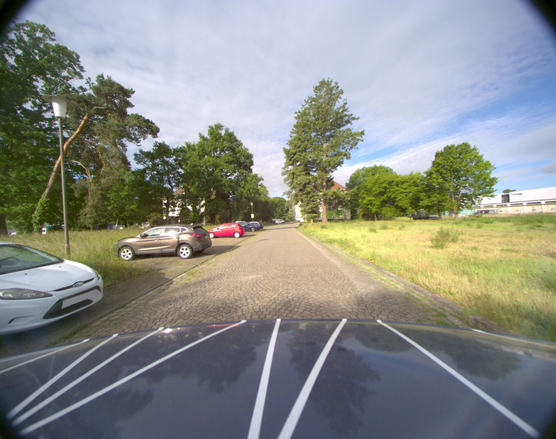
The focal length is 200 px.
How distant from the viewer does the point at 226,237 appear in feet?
66.3

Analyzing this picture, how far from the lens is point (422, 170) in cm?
3882

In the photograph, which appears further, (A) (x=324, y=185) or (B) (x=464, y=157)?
(A) (x=324, y=185)

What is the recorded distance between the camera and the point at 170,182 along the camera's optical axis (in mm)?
38467

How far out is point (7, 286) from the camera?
3.06m

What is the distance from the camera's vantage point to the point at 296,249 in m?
10.4

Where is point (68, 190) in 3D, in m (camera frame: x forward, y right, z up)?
(27.11, -29.24, 4.31)

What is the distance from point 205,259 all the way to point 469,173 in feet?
114

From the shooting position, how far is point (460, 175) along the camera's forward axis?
2677 cm

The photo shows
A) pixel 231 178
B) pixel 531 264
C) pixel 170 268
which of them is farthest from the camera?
pixel 231 178

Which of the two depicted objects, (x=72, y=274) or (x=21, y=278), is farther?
(x=72, y=274)

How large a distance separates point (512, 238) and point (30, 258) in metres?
19.0

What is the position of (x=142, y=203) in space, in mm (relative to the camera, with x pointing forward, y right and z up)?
(39426, -27515, 3577)

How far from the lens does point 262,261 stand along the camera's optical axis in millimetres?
7935

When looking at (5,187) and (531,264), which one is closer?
(531,264)

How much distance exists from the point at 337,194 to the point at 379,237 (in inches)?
866

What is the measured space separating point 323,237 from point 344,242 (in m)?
4.22

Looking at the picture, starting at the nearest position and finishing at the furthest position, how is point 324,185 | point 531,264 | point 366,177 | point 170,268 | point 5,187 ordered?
point 531,264, point 170,268, point 5,187, point 324,185, point 366,177

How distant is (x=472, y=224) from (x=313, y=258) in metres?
20.4

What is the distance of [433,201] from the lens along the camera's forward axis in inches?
1228

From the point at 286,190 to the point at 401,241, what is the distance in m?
35.5

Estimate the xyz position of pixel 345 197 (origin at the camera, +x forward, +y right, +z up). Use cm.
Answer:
(4001, 1356, 486)

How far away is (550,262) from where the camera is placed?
18.8ft
